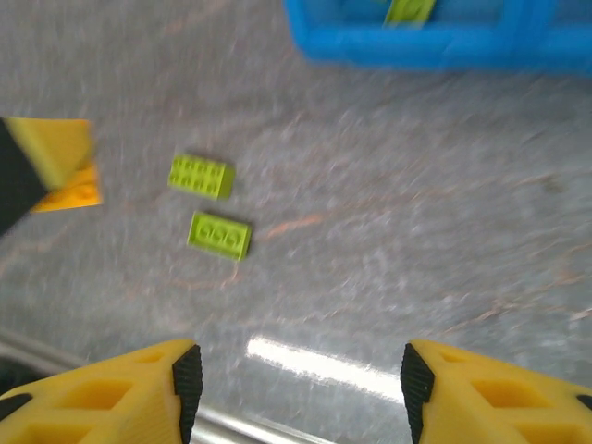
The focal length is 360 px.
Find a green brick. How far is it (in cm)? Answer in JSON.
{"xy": [223, 236], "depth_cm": 34.7}
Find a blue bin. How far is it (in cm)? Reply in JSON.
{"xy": [469, 34], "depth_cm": 22.9}
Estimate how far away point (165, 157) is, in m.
0.40
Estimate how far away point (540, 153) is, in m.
0.26
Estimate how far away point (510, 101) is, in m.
0.27
